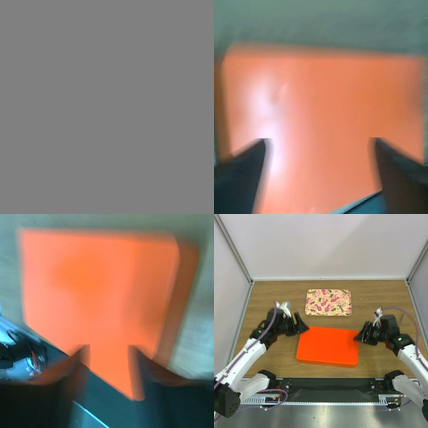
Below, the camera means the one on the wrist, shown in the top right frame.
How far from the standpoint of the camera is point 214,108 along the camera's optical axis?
0.268 meters

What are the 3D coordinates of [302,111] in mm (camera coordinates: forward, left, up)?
(258, 21, -5)

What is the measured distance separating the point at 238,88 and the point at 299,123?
0.076m

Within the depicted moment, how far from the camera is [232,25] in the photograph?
0.906 ft

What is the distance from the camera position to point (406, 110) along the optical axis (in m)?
0.370

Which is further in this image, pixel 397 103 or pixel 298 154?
pixel 397 103

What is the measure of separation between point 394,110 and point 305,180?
0.577 feet

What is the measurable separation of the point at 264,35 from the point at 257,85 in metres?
0.102

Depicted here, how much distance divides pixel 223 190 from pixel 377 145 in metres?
0.089

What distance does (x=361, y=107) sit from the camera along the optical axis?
310 millimetres

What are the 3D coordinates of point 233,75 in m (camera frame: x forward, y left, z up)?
(0.216, 0.083, 0.029)

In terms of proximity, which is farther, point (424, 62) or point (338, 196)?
point (424, 62)

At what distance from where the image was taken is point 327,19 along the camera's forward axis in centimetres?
35.5

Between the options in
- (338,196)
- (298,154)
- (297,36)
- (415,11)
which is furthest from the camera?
(415,11)

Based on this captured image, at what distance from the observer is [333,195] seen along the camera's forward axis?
0.292 metres

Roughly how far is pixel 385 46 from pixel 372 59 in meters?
0.137

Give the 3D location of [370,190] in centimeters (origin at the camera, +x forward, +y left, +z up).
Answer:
(33.1, -7.3, -12.5)

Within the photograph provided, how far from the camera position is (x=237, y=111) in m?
0.219

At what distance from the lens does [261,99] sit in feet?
0.757

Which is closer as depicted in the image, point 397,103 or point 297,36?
point 297,36

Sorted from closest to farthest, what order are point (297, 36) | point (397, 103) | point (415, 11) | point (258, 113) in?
1. point (258, 113)
2. point (297, 36)
3. point (397, 103)
4. point (415, 11)

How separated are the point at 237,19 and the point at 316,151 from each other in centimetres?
18.6

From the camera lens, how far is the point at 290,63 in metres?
0.246
